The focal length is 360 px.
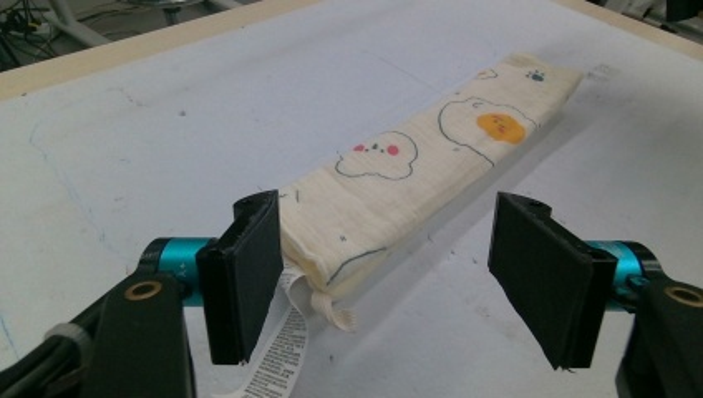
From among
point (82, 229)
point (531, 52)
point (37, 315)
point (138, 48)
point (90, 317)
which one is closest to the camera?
point (90, 317)

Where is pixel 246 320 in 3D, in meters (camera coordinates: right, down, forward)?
(-0.022, 0.026, 0.076)

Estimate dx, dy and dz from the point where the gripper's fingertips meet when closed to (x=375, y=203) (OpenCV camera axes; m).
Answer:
(0.004, -0.005, 0.093)

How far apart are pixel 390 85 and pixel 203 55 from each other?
17.9 centimetres

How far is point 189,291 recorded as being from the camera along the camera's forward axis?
0.077m

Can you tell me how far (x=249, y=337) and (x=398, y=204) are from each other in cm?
14.0

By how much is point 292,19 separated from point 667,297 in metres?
0.418

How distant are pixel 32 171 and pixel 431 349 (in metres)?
0.273

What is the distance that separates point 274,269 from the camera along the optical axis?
0.317 ft

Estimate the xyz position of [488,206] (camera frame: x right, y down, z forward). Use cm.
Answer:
(9.6, 0.5, 25.3)

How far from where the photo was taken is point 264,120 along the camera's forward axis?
0.287 meters

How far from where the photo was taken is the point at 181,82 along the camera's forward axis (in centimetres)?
30.9

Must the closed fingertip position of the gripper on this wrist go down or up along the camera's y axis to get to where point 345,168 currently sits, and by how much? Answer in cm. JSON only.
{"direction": "up", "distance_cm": 2.7}

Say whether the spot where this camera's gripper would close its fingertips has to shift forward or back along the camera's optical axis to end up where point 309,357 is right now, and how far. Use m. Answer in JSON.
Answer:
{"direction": "forward", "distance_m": 0.065}

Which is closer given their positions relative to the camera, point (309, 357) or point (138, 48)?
point (309, 357)

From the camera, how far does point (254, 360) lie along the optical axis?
17.5cm

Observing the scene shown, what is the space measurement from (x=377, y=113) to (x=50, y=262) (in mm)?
242

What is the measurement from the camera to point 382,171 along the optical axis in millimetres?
227

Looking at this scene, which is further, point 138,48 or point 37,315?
point 138,48

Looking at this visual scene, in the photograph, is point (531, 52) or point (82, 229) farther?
point (531, 52)

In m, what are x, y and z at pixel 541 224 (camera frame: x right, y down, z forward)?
(0.045, 0.006, 0.084)

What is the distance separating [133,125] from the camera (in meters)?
0.269

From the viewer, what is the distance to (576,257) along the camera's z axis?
0.237 ft

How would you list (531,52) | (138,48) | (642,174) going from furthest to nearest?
(531,52) → (138,48) → (642,174)

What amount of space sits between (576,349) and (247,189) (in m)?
0.207

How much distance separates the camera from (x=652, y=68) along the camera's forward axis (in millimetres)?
407

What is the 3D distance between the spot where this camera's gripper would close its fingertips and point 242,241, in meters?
0.049
